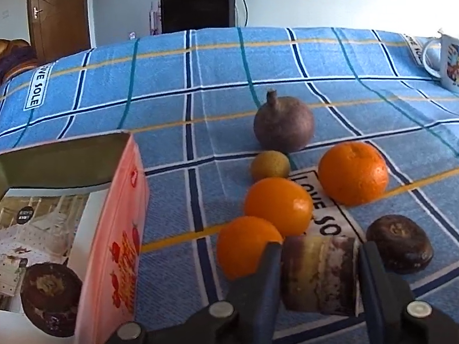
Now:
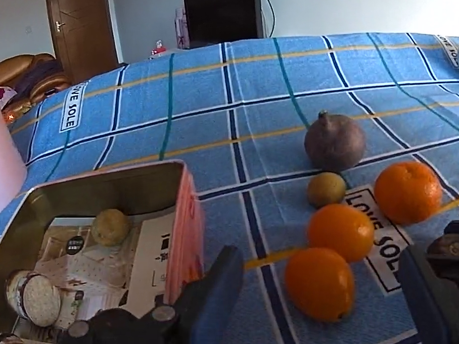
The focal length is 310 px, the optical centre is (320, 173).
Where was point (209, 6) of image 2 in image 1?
[184, 0]
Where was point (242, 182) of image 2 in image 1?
[189, 159]
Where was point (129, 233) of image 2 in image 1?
[75, 204]
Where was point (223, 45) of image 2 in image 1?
[188, 32]
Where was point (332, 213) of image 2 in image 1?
[270, 185]
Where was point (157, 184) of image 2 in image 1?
[107, 157]
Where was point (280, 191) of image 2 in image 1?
[225, 169]
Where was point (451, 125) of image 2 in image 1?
[408, 117]
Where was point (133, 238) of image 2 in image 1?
[79, 209]
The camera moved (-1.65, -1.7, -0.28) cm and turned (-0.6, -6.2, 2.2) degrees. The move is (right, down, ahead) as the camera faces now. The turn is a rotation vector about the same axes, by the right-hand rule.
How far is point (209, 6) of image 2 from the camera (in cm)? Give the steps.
Same point in image 1: (184, 0)
Lens distortion: too large to triangulate
Depth ≈ 162.2 cm
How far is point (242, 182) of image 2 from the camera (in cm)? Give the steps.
Same point in image 1: (189, 159)
Lens distortion: too large to triangulate
Depth ≈ 24.5 cm
